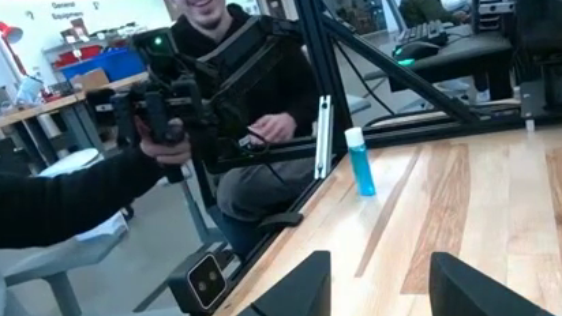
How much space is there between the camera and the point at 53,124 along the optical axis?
11.785ft

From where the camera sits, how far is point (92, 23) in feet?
16.22

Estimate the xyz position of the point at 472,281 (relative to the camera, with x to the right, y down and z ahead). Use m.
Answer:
(0.037, 0.024, 0.080)

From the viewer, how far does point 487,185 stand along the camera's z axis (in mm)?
510

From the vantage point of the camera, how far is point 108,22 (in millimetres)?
5019

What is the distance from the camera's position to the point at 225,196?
112.4 centimetres

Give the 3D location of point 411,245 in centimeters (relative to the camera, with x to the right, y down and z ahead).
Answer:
(13.5, 9.1, 44.4)

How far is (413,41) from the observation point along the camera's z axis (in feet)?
3.72

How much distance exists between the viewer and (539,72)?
2.131 feet

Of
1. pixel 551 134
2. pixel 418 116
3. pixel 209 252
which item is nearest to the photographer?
pixel 209 252

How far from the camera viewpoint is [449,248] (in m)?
0.42

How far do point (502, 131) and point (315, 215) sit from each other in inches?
12.96

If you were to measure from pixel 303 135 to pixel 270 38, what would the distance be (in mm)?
216

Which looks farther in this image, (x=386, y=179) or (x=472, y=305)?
(x=386, y=179)

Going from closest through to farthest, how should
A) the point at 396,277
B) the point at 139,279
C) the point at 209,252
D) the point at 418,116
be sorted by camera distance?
the point at 396,277 → the point at 209,252 → the point at 418,116 → the point at 139,279

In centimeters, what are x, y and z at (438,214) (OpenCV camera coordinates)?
(17.9, 6.4, 48.4)

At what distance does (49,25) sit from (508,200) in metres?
5.11

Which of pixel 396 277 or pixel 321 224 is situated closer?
pixel 396 277

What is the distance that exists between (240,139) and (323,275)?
0.84 metres

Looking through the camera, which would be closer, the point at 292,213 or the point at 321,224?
the point at 321,224

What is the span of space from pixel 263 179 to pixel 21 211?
0.48 metres

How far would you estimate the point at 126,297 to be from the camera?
7.915 ft

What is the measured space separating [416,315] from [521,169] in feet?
0.94
